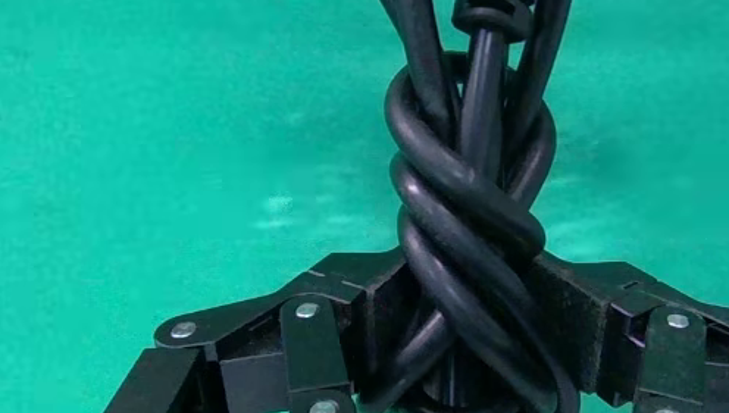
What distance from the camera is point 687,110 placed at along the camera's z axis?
0.947 ft

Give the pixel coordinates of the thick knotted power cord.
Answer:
(468,199)

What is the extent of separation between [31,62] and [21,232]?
80 mm

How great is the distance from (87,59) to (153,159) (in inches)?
2.14

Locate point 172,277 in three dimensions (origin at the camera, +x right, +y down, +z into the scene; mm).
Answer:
(-89, 33, 309)

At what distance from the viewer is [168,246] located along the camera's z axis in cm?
30.8

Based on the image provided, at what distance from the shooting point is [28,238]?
318 mm

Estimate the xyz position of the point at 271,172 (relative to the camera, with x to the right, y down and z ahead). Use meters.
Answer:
(-0.042, -0.015, 0.299)

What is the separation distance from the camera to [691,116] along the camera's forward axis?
0.946 feet

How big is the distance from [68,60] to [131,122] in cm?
4.0

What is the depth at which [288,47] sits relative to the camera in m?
0.293

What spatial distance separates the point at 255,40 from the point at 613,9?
0.165 meters

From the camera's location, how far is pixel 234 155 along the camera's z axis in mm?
301

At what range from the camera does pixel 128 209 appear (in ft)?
1.016

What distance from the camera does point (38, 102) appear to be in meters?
0.311
